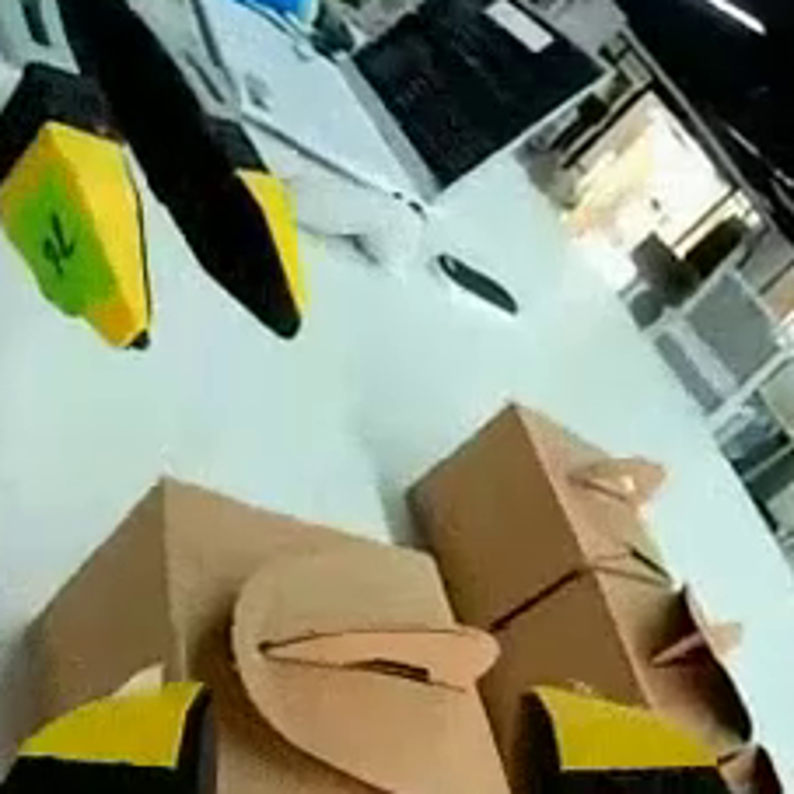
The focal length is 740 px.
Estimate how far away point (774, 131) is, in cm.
490.6
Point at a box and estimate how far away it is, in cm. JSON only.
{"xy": [529, 505], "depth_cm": 33.2}
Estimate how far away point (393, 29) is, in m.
0.942
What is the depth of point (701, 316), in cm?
277.4
